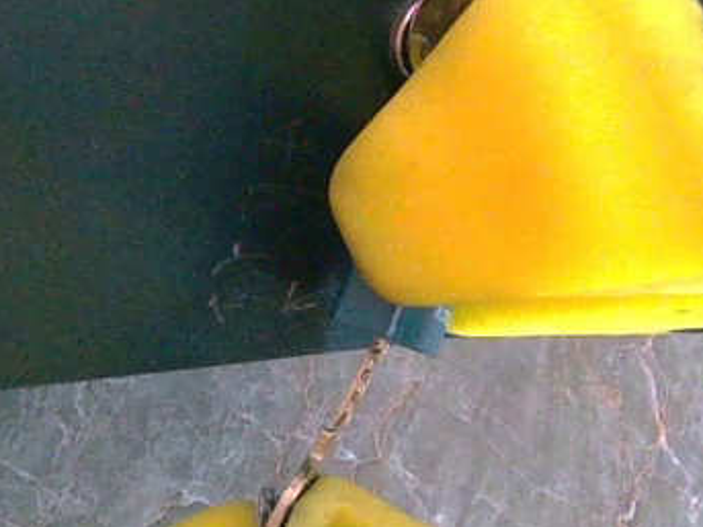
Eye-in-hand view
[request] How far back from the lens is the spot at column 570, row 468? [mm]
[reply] 265 millimeters
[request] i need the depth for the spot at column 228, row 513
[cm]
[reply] 8.6 centimeters
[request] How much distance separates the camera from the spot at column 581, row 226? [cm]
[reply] 6.6 centimeters
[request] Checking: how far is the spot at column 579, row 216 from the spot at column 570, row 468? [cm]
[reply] 21.6 centimeters
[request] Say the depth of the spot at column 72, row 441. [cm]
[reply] 16.7 centimeters
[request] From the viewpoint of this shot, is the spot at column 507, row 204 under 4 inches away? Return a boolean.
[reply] True
